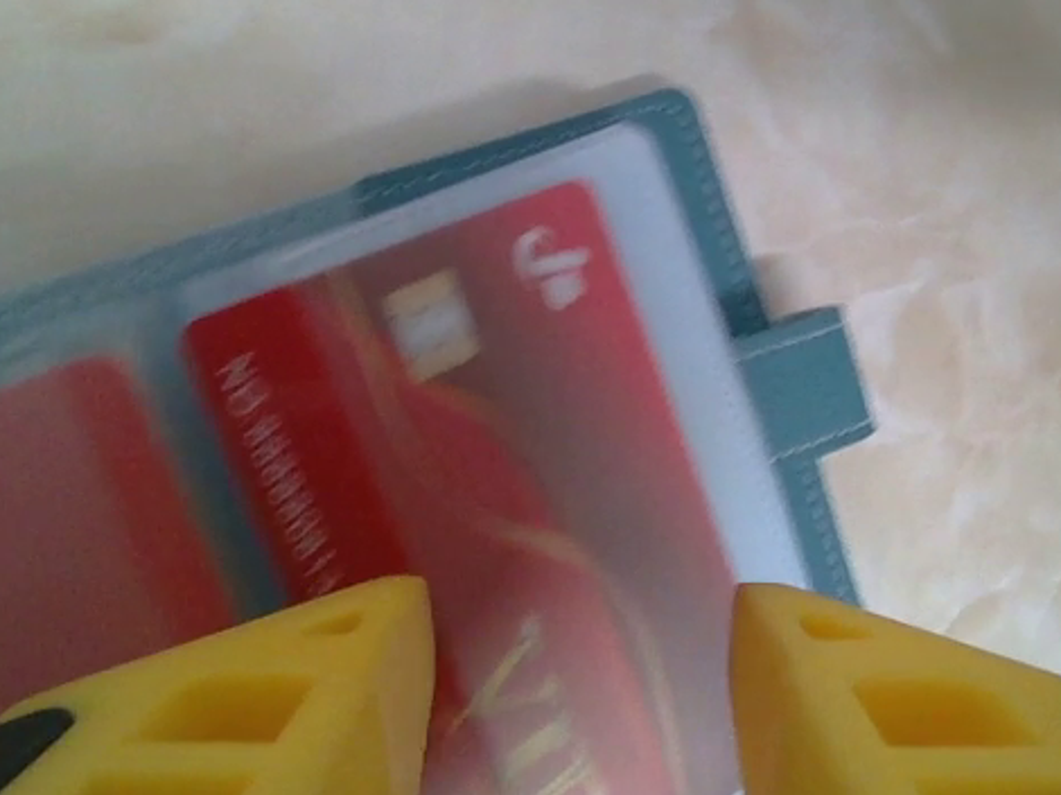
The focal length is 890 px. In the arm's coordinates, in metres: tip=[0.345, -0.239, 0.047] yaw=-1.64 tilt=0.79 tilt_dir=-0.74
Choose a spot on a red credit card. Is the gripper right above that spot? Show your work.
Red credit card: at (445, 412)
Spot straight below the gripper: (508, 599)
Gap right in the picture: about -0.009 m
Gap up in the picture: about 0.022 m
Picture right, in the arm's axes = (cos(yaw), sin(yaw)) = (cos(-1.64), sin(-1.64)) = (-0.069, -0.998)
Picture up, in the arm's axes = (-sin(yaw), cos(yaw)) = (0.998, -0.069)
Move = gap right * picture right + gap up * picture up = -0.009 * (-0.069, -0.998) + 0.022 * (0.998, -0.069) = (0.023, 0.007) m
New position = tip + move = (0.345, -0.239) + (0.023, 0.007) = (0.368, -0.232) m
Length of the move = sqrt(0.023^2 + 0.007^2) = 0.024 m
Lined up (within 0.02 m)? 0.024 >= 0.02, so no
